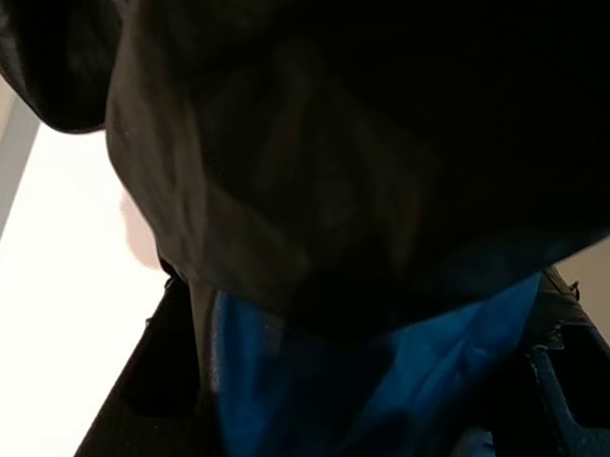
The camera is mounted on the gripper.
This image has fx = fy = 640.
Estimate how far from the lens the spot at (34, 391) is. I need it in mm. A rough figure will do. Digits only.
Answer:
325
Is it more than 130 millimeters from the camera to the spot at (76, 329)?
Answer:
Yep
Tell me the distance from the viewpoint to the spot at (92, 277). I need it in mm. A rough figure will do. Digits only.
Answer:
293
